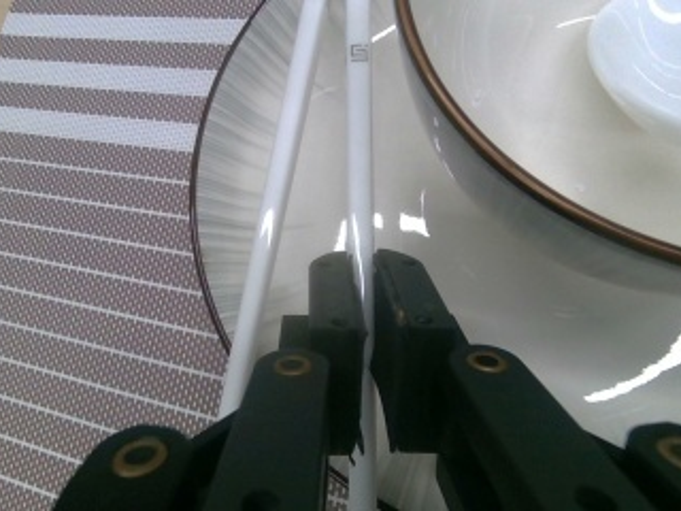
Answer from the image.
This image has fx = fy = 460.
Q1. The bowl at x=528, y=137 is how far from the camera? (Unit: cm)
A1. I'd say 13.0 cm.

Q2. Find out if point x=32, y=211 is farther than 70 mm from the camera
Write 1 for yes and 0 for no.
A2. 1

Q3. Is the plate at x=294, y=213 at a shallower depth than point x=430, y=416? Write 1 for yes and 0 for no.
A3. 0

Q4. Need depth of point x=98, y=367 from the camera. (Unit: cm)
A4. The depth is 15.8 cm.

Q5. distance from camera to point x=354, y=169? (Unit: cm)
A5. Roughly 9.5 cm.

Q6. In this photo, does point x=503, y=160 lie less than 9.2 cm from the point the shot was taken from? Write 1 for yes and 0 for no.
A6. 1

